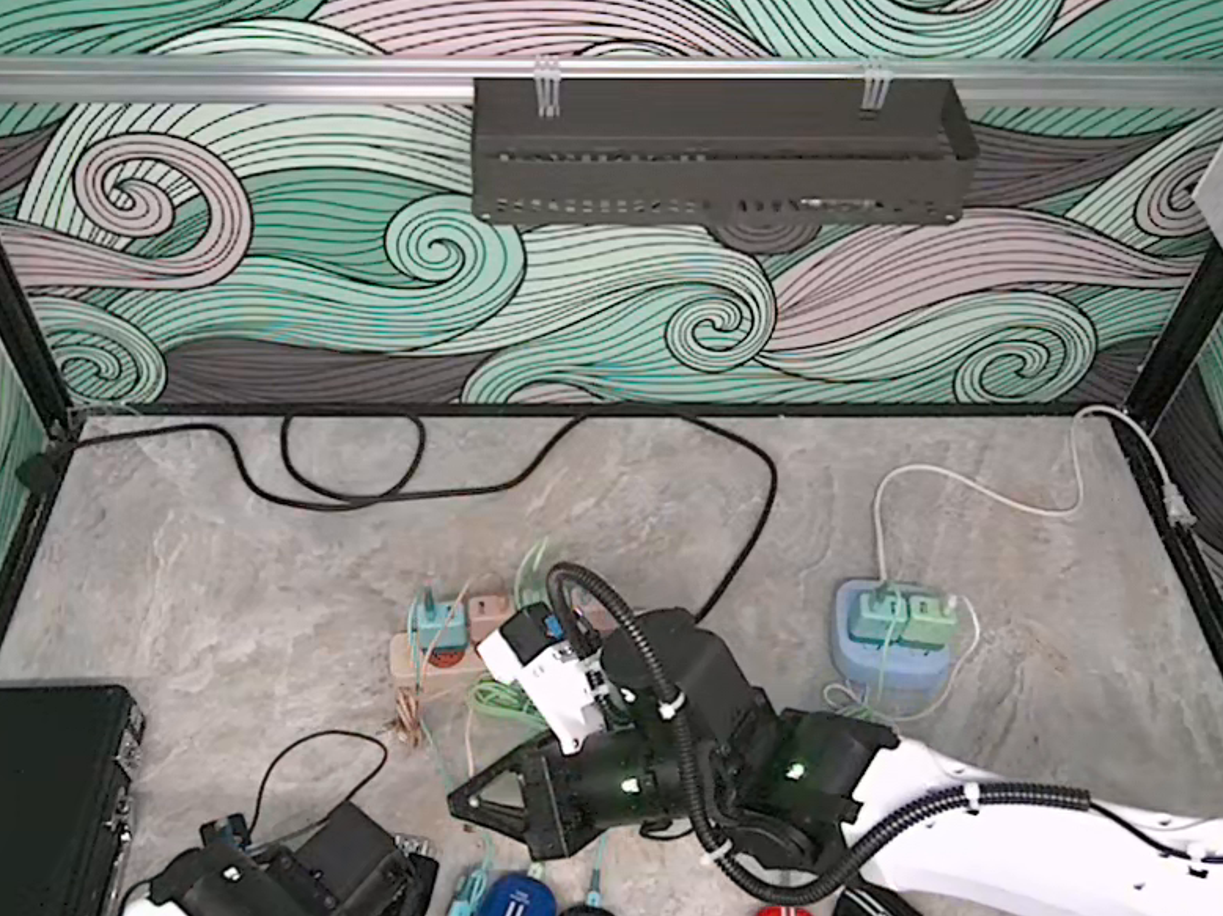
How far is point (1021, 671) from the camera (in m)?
1.029
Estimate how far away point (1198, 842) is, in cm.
47.7
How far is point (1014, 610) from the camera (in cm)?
107.9
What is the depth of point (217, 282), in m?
1.160
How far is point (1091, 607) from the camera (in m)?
1.072
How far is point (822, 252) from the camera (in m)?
1.141
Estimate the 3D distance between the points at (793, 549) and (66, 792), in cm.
68.1
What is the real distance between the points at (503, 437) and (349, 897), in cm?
62.6
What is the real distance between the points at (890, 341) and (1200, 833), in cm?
81.3
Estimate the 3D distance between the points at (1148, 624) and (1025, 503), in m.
0.163
